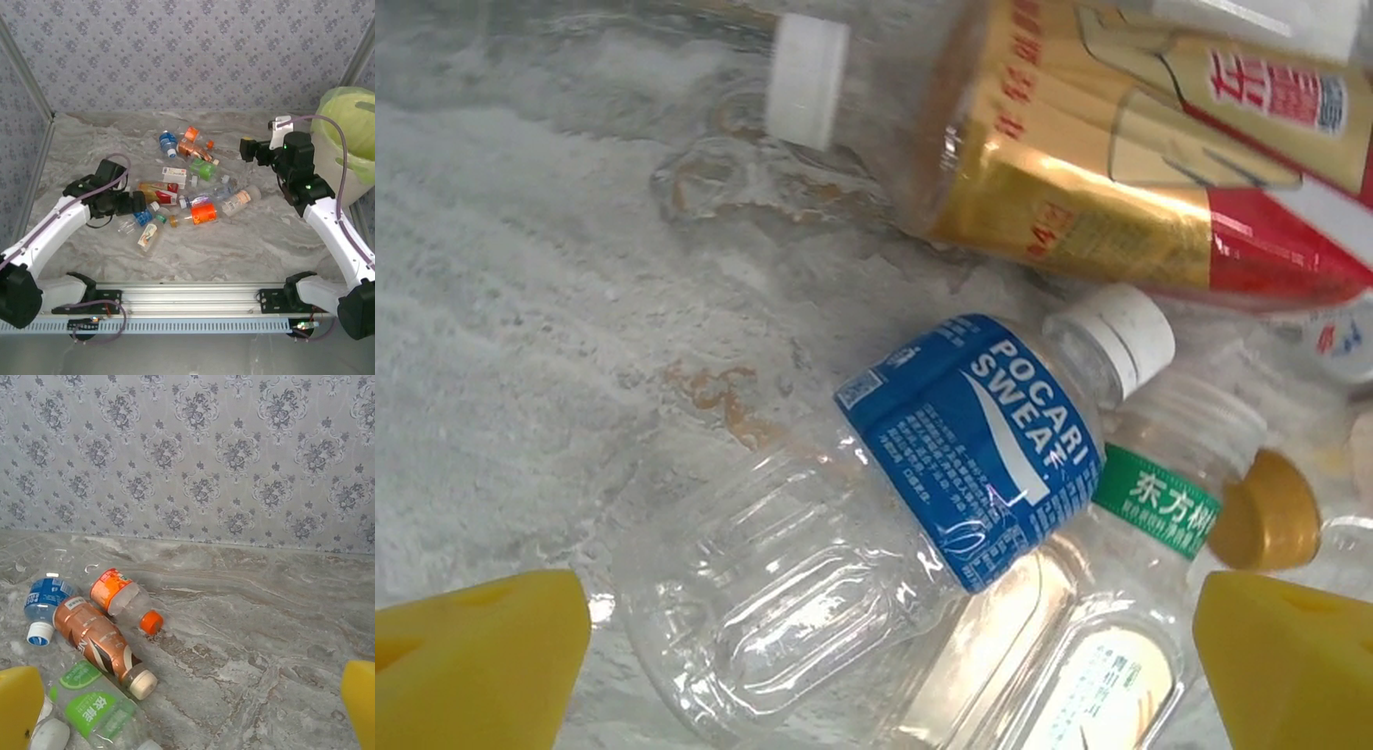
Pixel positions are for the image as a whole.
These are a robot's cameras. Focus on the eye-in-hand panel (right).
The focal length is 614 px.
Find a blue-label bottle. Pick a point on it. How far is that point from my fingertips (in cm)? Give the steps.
Where the fingertips would meet: pixel (889, 606), depth ≈ 9.3 cm
Blue-label bottle: pixel (969, 453), depth ≈ 14.6 cm
Ahead = object depth - fingertip depth = 14.6 - 9.3 = 5.3 cm
Right of the fingertips ≈ 2.0 cm
Down from the fingertips ≈ -1.7 cm
Distance = √(ahead² + right² + down²) = √(5.3² + 2.0² + (-1.7)²) = 5.9 cm
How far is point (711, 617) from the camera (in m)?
0.198
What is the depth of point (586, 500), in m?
0.188
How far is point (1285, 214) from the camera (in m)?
0.150
